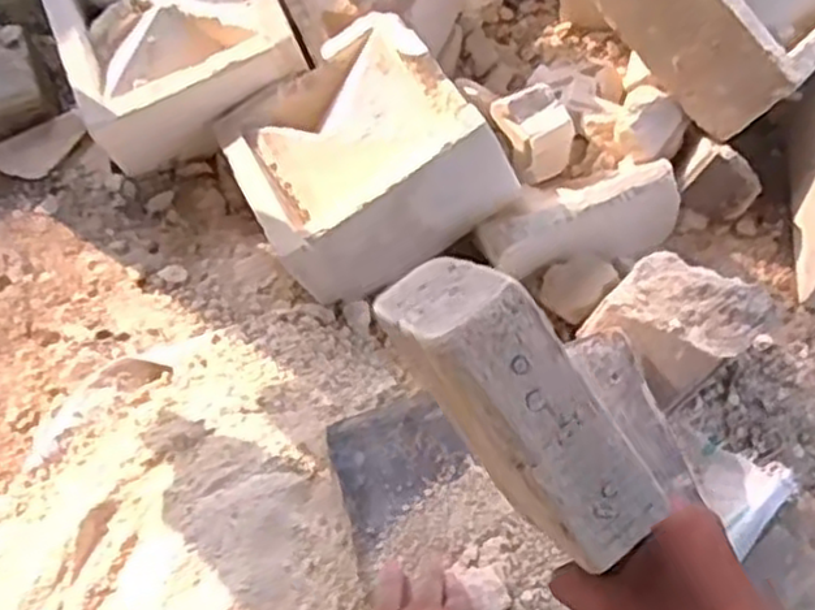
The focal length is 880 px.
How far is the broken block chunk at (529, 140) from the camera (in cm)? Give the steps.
Edges: (518, 91), (558, 176)
Real size ≈ 8.6 cm
Size in the image = √((558 - 518)² + (176 - 91)²) = 94 px
Distance = focal length × real size / size in the image = 880 × 8.6 / 94 = 80.5 cm
